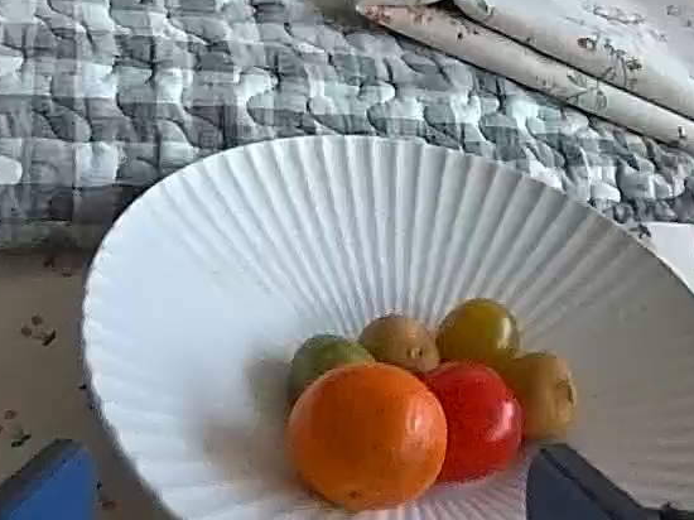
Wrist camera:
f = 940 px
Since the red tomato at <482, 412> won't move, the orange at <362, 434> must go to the right in the image to meet it.
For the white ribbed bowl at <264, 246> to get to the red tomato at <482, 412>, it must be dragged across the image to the right.
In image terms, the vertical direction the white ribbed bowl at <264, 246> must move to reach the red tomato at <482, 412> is down.
